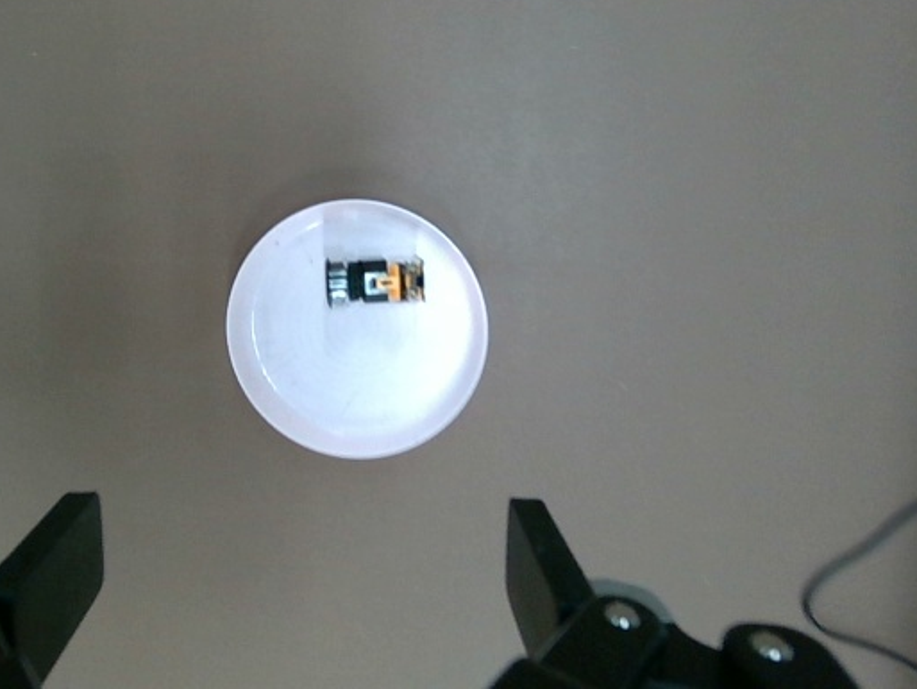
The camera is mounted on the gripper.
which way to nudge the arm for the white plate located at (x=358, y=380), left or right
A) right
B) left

A

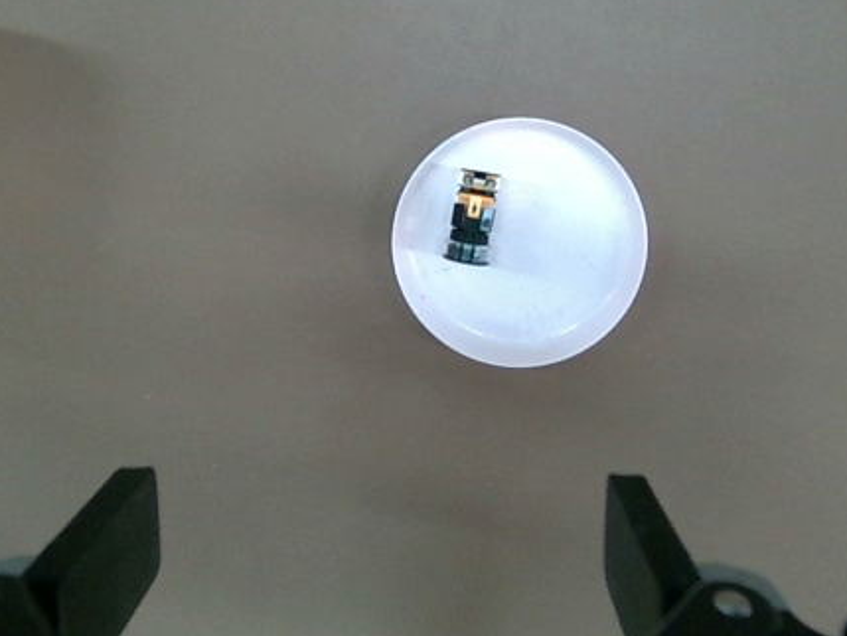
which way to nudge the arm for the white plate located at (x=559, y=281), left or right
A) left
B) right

B

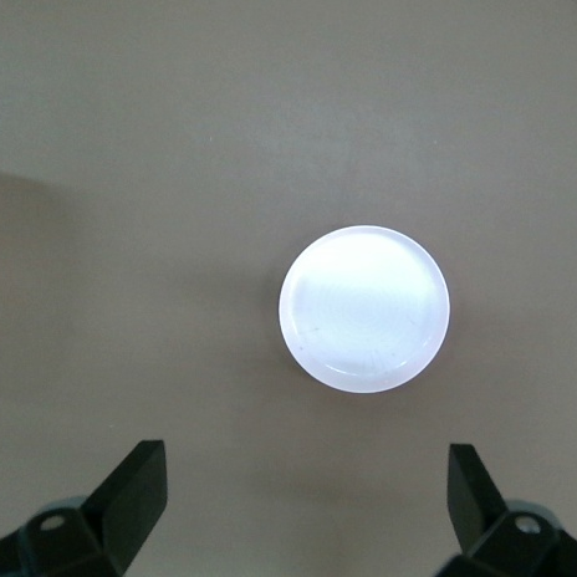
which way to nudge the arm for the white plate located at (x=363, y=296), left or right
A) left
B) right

B

